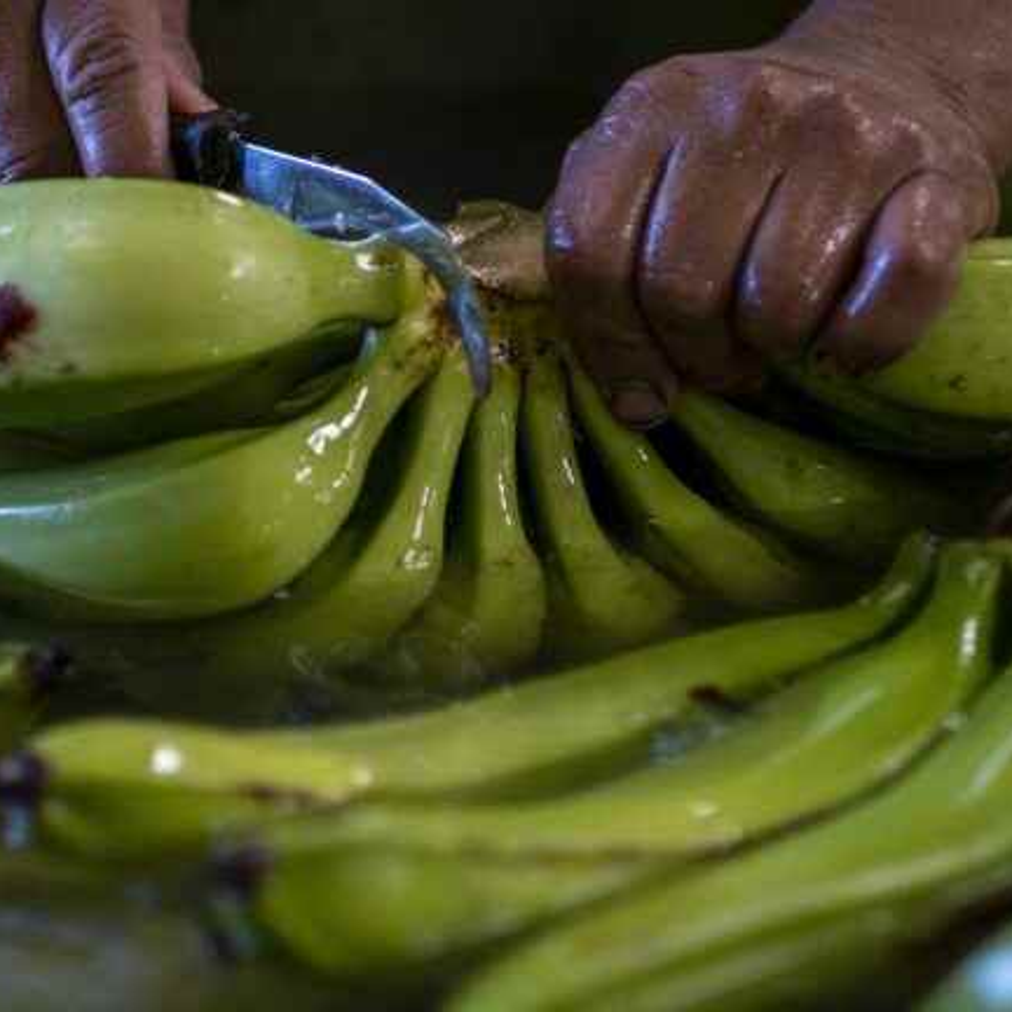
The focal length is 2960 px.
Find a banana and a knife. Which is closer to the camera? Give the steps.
Banana: pixel (427, 746), depth ≈ 57.7 cm
Knife: pixel (331, 212), depth ≈ 71.1 cm
Compare the depths: 57.7 < 71.1
Closer: banana
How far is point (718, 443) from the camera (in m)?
0.72
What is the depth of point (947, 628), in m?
0.61
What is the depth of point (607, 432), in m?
0.71
